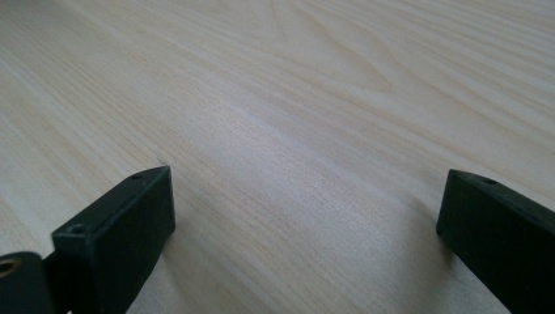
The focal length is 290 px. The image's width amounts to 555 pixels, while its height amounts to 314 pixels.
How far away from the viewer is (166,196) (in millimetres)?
78

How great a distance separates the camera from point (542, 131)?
0.383ft

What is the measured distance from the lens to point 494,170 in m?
0.109

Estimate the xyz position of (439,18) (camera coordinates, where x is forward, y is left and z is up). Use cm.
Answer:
(14.9, -8.6, 7.3)

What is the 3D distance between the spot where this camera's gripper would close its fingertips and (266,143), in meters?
0.018

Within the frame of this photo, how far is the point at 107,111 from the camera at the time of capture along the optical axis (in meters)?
0.122

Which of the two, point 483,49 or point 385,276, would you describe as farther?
point 483,49

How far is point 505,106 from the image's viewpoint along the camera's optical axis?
12.3 centimetres

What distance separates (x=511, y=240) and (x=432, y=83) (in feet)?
0.283

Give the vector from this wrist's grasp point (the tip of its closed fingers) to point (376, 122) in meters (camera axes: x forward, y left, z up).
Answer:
(0.007, -0.033, 0.021)

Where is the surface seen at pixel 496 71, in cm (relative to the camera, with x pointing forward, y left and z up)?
(13.2, -10.3, 4.0)

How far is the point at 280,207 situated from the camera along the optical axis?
0.102 m

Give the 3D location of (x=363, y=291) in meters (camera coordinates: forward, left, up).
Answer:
(0.090, -0.027, -0.043)

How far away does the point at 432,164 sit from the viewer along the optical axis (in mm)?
110

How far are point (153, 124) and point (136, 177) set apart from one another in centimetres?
5.3

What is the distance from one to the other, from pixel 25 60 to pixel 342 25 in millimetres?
157

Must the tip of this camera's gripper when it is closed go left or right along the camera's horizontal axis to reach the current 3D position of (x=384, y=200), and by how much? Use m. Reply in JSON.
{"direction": "right", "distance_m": 0.030}

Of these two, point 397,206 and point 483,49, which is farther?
point 483,49

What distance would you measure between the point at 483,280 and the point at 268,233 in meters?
0.061

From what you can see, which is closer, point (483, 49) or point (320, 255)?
point (320, 255)

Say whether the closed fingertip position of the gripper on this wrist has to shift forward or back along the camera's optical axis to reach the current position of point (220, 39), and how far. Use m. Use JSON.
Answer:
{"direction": "forward", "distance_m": 0.029}

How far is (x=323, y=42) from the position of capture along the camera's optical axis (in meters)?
0.141

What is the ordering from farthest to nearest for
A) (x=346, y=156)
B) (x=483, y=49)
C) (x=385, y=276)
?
(x=483, y=49), (x=346, y=156), (x=385, y=276)

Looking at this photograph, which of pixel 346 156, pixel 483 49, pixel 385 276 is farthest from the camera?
pixel 483 49

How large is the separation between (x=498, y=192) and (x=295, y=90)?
0.274 feet

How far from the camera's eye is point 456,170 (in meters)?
0.079

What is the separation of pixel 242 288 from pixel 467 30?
16.2 cm
